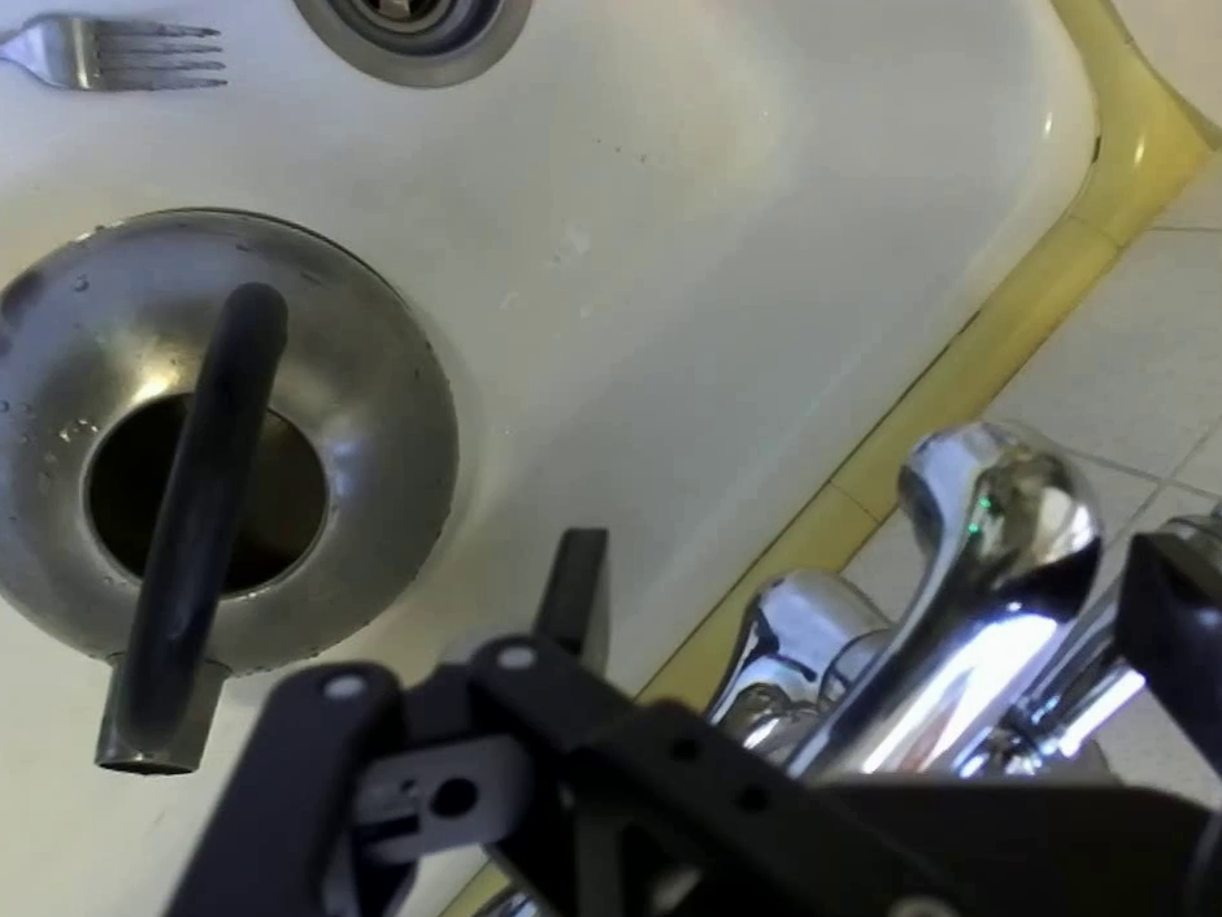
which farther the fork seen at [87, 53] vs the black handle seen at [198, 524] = fork
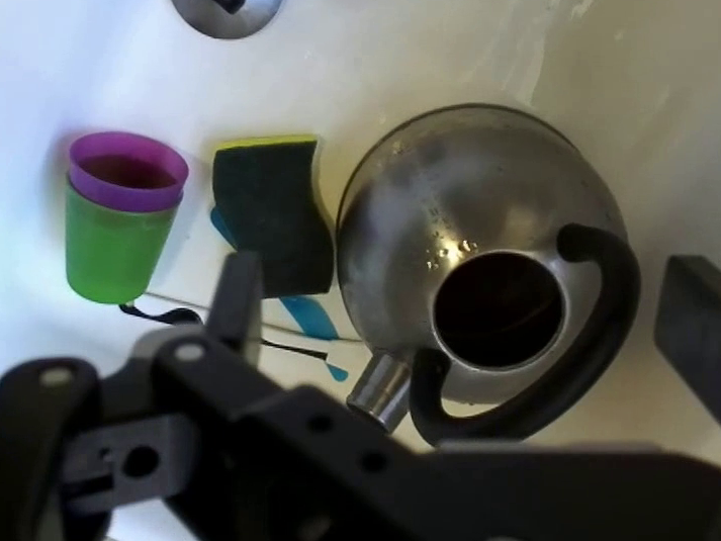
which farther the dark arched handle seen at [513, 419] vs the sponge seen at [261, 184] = sponge
